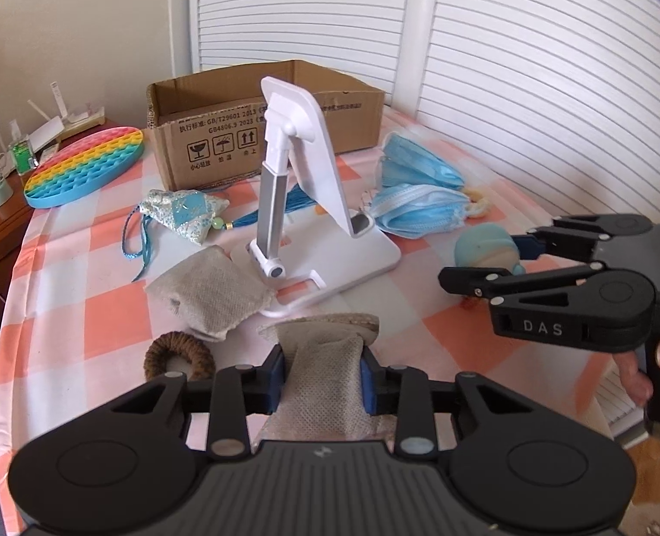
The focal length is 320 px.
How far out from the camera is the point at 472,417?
70 mm

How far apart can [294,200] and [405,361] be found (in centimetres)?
17.2

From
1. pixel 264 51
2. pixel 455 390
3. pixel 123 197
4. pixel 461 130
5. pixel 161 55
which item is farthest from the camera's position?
pixel 161 55

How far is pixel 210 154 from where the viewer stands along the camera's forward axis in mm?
274

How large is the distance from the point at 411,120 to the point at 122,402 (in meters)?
0.515

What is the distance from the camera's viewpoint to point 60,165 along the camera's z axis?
12.54 inches

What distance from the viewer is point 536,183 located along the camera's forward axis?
0.424 m

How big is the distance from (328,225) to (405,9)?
1.395ft

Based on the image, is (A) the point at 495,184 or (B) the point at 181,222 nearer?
(B) the point at 181,222

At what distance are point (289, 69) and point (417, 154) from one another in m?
0.333

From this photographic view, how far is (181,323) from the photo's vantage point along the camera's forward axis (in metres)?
0.191

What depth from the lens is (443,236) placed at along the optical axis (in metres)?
0.268

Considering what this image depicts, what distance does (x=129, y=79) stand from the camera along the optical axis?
0.707 metres

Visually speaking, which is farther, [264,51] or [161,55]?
[161,55]

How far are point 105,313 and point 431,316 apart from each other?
230 millimetres

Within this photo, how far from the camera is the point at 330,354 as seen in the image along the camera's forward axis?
0.132 m

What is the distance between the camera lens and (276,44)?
62.0 cm

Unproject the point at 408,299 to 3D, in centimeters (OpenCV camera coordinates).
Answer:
(5.4, 2.2, 21.6)

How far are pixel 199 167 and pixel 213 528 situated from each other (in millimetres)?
297

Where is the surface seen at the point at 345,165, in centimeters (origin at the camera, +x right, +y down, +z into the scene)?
(1.7, -11.2, 34.3)

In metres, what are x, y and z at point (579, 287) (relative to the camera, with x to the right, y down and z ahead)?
(0.118, 0.008, 0.118)

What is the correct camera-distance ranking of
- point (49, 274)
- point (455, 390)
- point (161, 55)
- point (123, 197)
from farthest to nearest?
1. point (161, 55)
2. point (123, 197)
3. point (49, 274)
4. point (455, 390)

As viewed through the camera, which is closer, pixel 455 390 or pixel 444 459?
pixel 444 459
